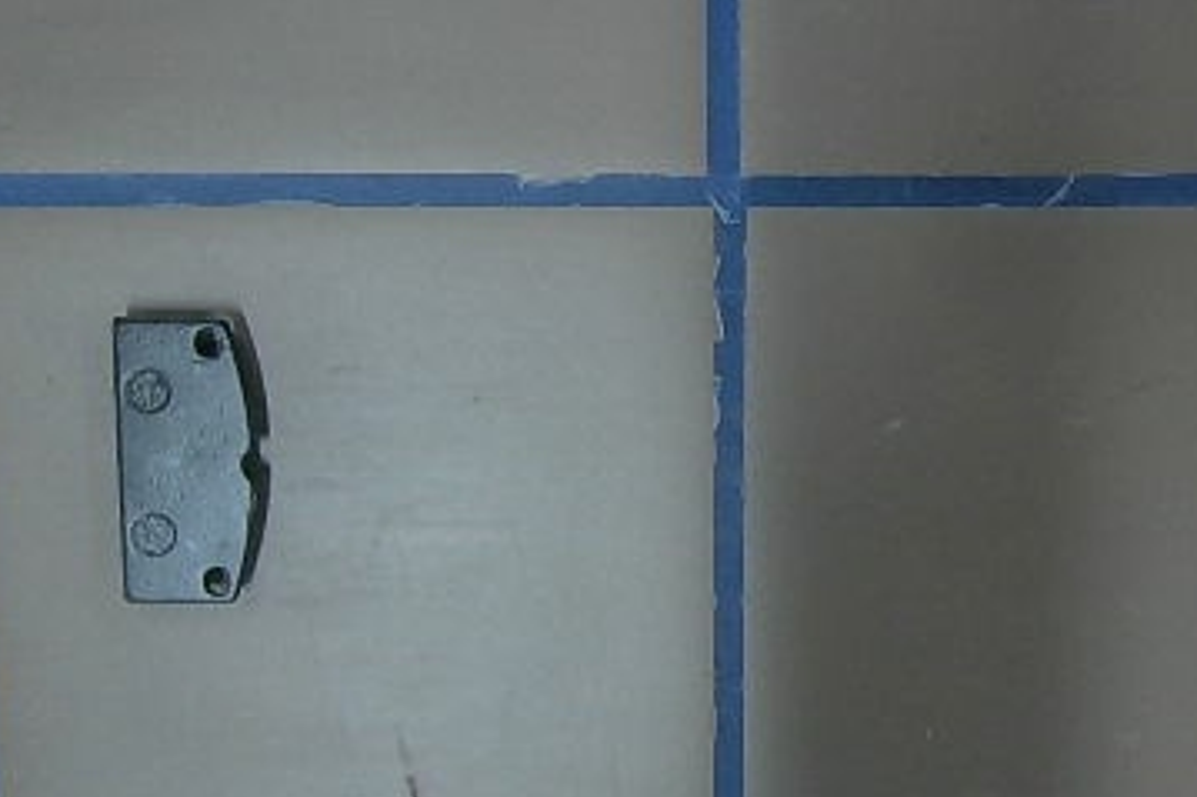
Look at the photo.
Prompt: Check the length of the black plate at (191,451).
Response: I'd guess 9.2 centimetres.

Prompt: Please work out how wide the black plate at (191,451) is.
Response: Roughly 4.4 centimetres.

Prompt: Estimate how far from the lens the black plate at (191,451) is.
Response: Its depth is about 47.4 centimetres.

